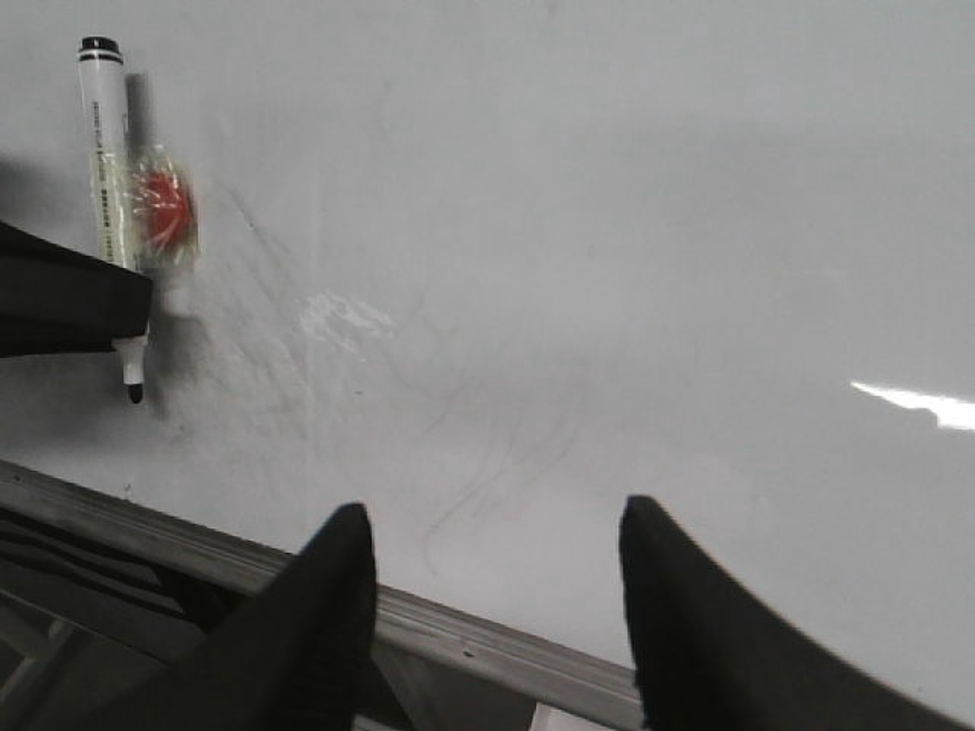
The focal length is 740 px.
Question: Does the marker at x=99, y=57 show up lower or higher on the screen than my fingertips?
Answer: Higher

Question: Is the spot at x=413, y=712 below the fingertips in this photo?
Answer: Yes

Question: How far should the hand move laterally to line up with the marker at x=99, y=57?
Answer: Left by 5.8 in

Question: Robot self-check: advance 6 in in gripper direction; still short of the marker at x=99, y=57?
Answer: Yes

